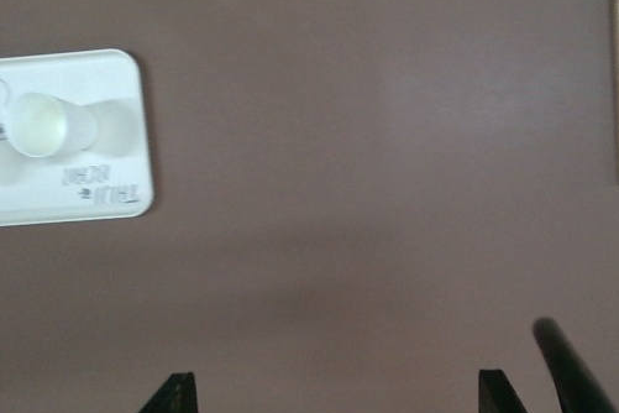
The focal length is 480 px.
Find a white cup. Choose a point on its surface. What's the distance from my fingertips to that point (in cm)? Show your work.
Where the fingertips would meet: pixel (337, 377), depth ≈ 16.4 cm
White cup: pixel (46, 126), depth ≈ 57.6 cm
Forward = object depth - fingertip depth = 57.6 - 16.4 = 41.2 cm
Right of the fingertips ≈ -38.1 cm
Down from the fingertips ≈ -15.3 cm
Straight-line distance = √(forward² + right² + down²) = √(41.2² + (-38.1)² + (-15.3)²) = 58.2 cm
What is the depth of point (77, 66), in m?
0.63
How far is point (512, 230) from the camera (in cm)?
62.4
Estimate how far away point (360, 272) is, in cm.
64.1
